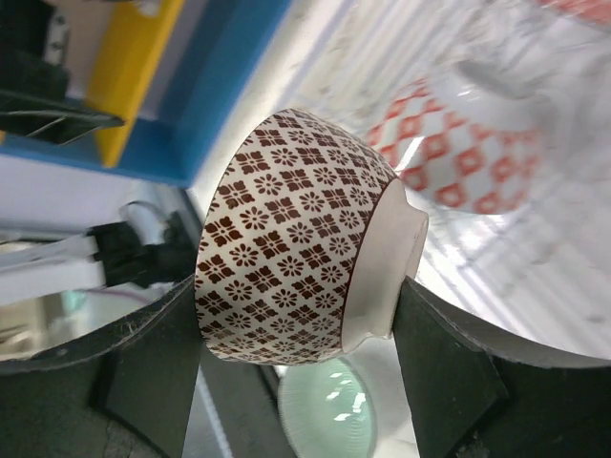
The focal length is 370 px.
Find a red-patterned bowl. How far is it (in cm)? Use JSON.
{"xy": [312, 238], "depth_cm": 11.8}
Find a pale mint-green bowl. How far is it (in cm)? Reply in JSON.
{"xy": [327, 417], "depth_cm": 37.7}
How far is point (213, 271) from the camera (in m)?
0.12
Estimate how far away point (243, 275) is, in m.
0.12
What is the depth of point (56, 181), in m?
0.74
